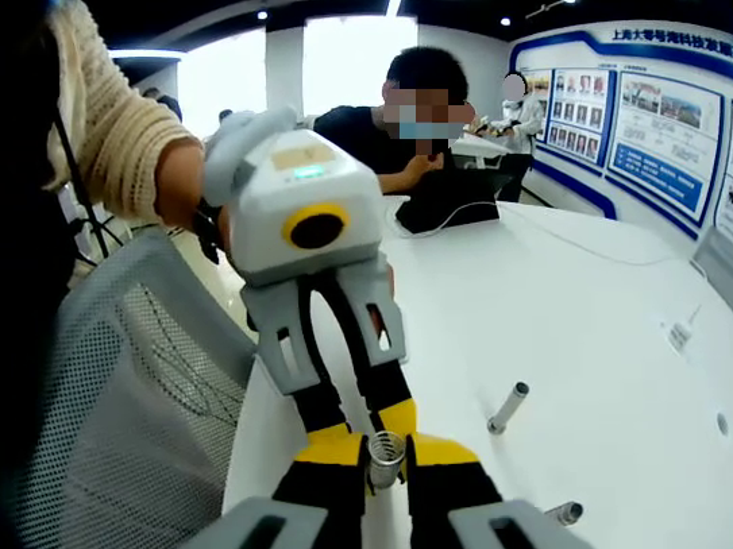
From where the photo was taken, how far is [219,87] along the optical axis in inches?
122.01

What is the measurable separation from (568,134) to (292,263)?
3505 millimetres

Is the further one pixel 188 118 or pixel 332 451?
pixel 188 118

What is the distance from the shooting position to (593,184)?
205.4 cm

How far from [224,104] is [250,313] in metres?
4.552

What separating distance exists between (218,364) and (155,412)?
86 mm

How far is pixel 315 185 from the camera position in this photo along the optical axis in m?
0.101

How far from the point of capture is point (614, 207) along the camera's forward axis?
1788mm

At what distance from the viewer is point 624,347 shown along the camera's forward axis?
0.801ft

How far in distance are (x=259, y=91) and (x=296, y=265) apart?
4499mm

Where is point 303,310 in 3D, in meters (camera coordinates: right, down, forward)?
(-0.034, 0.019, 0.150)

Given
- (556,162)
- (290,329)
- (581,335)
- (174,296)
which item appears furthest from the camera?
(556,162)

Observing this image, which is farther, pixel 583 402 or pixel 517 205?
pixel 517 205

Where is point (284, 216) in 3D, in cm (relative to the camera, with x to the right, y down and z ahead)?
(-3.1, -2.2, 10.2)

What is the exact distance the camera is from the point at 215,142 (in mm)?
103

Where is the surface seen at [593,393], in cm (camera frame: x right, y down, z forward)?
(22.9, 11.6, 20.1)

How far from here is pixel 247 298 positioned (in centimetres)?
14.3

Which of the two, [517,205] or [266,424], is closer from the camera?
[266,424]

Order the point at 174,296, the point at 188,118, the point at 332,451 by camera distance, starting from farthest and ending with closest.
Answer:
the point at 188,118, the point at 174,296, the point at 332,451

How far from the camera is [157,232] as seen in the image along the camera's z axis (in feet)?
0.647

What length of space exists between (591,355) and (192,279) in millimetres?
425

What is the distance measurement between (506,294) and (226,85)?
4.585 m

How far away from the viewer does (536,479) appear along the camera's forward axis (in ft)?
0.476
